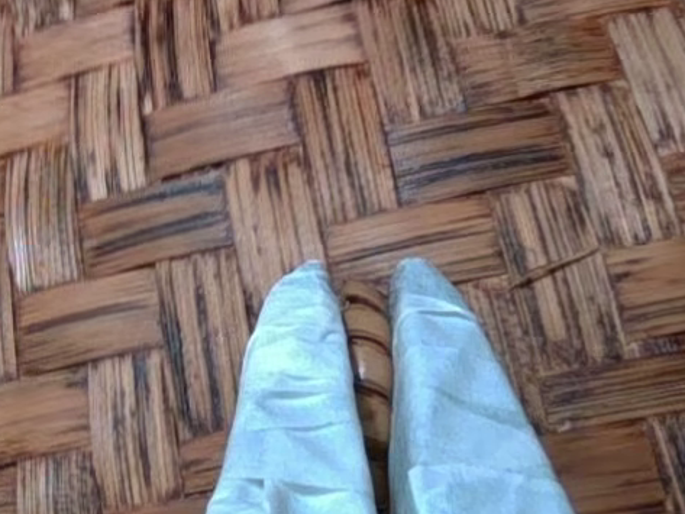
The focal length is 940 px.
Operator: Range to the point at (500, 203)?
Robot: 15.9 cm
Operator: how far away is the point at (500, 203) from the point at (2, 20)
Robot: 11.3 cm
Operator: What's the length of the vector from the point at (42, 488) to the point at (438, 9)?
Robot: 11.1 cm
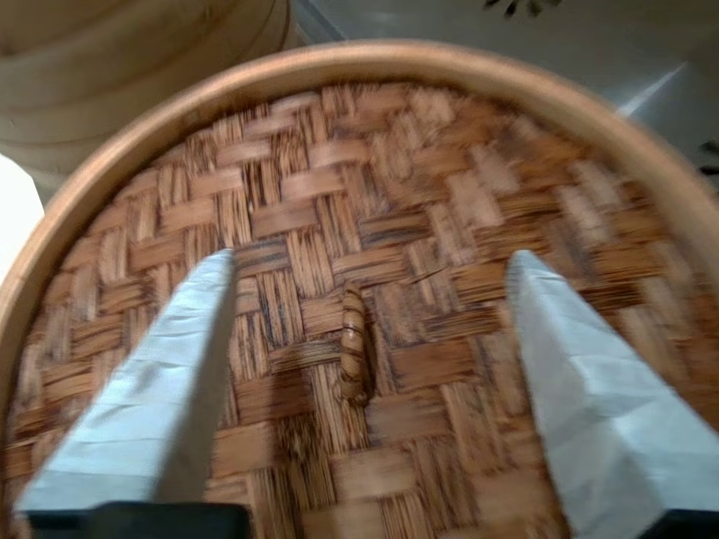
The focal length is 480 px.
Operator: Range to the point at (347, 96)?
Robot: 22.0 cm
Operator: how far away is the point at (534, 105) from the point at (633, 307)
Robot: 9.1 cm
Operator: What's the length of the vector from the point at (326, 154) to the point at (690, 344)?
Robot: 14.7 cm
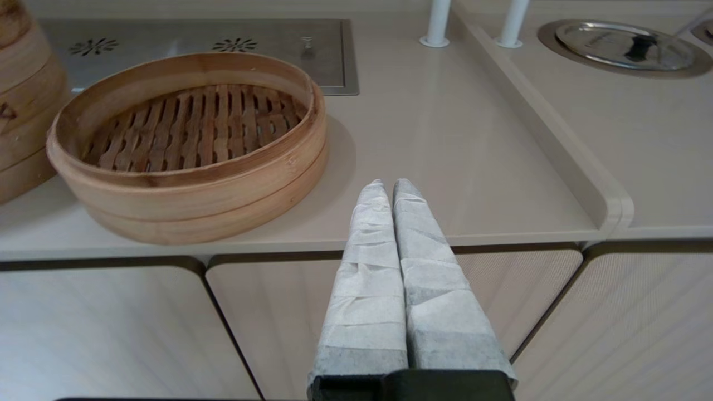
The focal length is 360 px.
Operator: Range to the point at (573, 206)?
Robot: 38.9 cm
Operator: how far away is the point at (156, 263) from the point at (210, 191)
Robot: 11.4 cm
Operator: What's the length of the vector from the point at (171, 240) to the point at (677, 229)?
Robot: 52.7 cm
